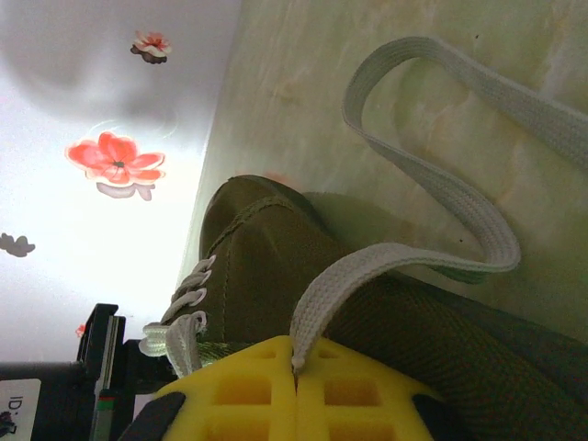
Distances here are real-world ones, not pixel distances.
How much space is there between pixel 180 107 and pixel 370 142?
400 millimetres

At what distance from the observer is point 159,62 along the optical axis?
45.6 cm

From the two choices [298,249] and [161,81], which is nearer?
[298,249]

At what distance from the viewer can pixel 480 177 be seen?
0.103m

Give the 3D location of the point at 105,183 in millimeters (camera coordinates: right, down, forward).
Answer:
(-258, -51, 490)

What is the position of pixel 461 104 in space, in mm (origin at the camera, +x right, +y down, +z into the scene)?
(53, -37, 113)

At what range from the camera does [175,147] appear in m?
0.503

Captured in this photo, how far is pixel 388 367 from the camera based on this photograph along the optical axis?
7.3 centimetres

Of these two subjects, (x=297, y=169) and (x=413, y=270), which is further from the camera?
(x=297, y=169)

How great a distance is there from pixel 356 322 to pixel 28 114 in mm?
509

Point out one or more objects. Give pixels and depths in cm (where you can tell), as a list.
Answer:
- lace strand (367, 276)
- sneaker (266, 266): 14.1 cm

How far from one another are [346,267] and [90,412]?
14.7cm

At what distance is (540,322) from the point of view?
8.2cm

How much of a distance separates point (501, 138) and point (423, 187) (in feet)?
0.098

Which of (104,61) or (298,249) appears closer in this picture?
(298,249)

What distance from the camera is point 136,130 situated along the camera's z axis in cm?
47.9

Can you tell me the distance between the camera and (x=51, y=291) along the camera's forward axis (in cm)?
52.4

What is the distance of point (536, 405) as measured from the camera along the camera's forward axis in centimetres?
6.0
